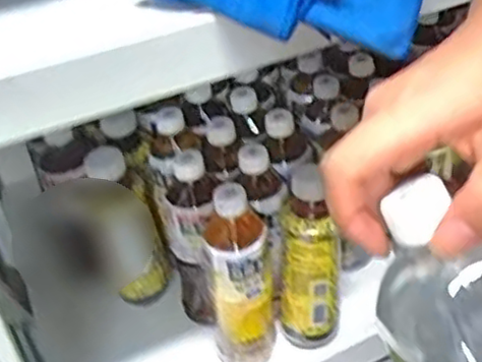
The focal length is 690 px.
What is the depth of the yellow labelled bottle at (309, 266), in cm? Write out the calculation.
Endpoints: (314, 163), (308, 348)
Physical span ≈ 19.2 cm
Span in pixels = √((314 - 308)² + (348 - 163)²) = 185 px
Distance from the camera = focal length × physical span / span in pixels = 690 × 19.2 / 185 = 71.6 cm
